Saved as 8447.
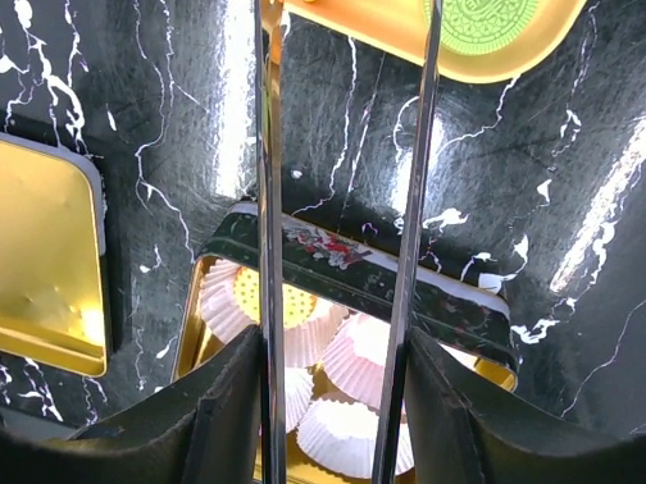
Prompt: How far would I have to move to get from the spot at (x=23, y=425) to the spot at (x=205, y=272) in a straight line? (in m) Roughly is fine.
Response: 0.31 meters

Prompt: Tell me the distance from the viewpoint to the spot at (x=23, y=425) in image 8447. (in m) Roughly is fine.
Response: 0.45 meters

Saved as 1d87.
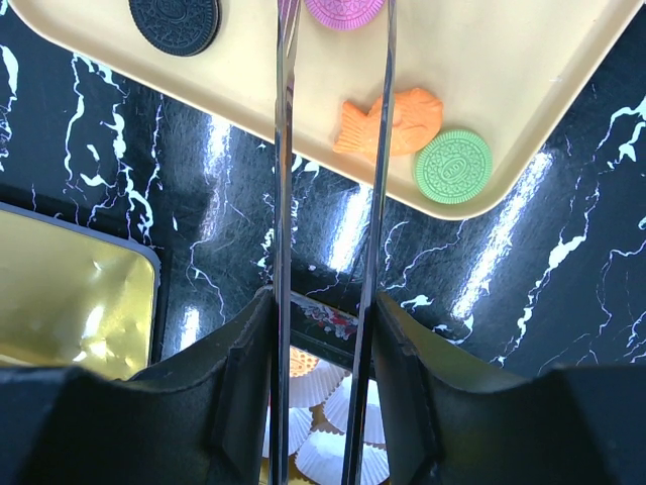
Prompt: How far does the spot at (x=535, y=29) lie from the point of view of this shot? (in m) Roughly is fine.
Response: 0.20 meters

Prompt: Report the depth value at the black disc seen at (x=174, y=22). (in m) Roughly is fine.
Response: 0.21 meters

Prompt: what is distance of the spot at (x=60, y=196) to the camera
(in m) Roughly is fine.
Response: 0.28 meters

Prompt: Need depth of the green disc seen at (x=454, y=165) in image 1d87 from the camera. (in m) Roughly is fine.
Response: 0.23 meters

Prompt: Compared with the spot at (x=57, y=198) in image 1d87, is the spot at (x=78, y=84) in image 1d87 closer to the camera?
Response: Yep

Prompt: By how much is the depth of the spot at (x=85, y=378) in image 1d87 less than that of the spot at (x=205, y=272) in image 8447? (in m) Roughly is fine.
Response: 0.23 meters

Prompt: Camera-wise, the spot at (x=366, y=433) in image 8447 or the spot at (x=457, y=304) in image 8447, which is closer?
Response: The spot at (x=457, y=304) in image 8447

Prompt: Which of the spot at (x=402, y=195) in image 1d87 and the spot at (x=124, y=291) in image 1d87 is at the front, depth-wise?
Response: The spot at (x=402, y=195) in image 1d87

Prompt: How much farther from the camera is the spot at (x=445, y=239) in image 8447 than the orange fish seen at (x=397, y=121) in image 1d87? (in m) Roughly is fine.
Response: 0.05 meters

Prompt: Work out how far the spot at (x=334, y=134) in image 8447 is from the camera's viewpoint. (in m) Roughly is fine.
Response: 0.25 meters

